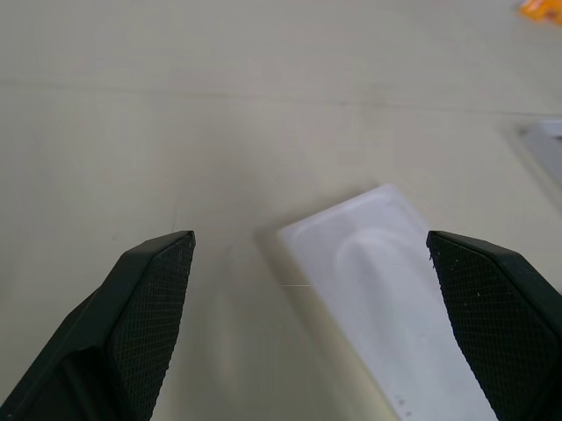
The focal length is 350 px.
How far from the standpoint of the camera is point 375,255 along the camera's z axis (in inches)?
7.76

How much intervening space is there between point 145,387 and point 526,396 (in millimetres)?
72

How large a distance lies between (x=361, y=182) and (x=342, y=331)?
0.347 feet

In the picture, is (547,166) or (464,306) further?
(547,166)

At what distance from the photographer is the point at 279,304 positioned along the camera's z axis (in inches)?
6.50

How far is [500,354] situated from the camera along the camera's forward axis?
0.070 meters

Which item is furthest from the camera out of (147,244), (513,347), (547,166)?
(547,166)

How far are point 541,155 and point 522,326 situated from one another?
1.013 feet

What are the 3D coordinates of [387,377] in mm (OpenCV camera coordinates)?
(47, 74, 153)

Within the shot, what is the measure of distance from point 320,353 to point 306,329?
0.012 metres

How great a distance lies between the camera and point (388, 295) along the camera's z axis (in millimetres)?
181

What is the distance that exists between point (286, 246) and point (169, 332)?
11.1cm

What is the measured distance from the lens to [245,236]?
18.5cm

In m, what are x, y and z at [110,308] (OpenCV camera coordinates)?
(-0.030, 0.017, 0.061)

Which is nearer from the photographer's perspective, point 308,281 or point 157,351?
point 157,351

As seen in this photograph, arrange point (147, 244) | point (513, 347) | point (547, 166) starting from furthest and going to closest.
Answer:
1. point (547, 166)
2. point (147, 244)
3. point (513, 347)

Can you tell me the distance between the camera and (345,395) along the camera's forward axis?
14.7 centimetres

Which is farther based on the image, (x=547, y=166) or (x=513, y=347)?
(x=547, y=166)

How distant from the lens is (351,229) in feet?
0.674

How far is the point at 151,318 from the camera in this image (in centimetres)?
7.0

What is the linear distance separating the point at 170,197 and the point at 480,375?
0.161 meters

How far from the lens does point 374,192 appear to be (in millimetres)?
230

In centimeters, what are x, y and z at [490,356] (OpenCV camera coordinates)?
(4.5, 3.1, 7.3)
